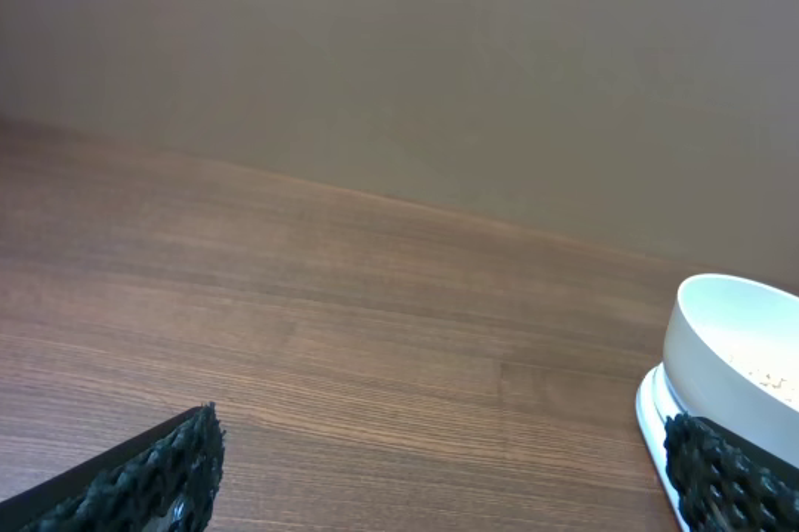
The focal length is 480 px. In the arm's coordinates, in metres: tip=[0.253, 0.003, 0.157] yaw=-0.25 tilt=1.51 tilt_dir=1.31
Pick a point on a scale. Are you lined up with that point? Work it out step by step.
Scale: at (657, 401)
Going straight down, the gripper lands: below the picture
Error right in the picture ~ 0.176 m
Error up in the picture ~ 0.181 m
Picture right, in the arm's axes = (cos(yaw), sin(yaw)) = (cos(-0.25), sin(-0.25)) = (0.969, -0.247)
Picture up, in the arm's axes = (-sin(yaw), cos(yaw)) = (0.247, 0.969)
Move = error right * picture right + error up * picture up = 0.176 * (0.969, -0.247) + 0.181 * (0.247, 0.969) = (0.215, 0.132) m
New position = tip + move = (0.253, 0.003) + (0.215, 0.132) = (0.468, 0.135) m
Distance to move = sqrt(0.215**2 + 0.132**2) = 0.252 m
Lined up (within 0.02 m)? 0.252 >= 0.02, so no
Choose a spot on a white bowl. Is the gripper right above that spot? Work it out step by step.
White bowl: at (740, 322)
Going straight down, the gripper lands: below the picture
Error right in the picture ~ 0.257 m
Error up in the picture ~ 0.248 m
Picture right, in the arm's axes = (cos(yaw), sin(yaw)) = (cos(-0.25), sin(-0.25)) = (0.969, -0.247)
Picture up, in the arm's axes = (-sin(yaw), cos(yaw)) = (0.247, 0.969)
Move = error right * picture right + error up * picture up = 0.257 * (0.969, -0.247) + 0.248 * (0.247, 0.969) = (0.310, 0.177) m
New position = tip + move = (0.253, 0.003) + (0.310, 0.177) = (0.563, 0.180) m
Distance to move = sqrt(0.310**2 + 0.177**2) = 0.357 m
Lined up (within 0.02 m)? 0.357 >= 0.02, so no
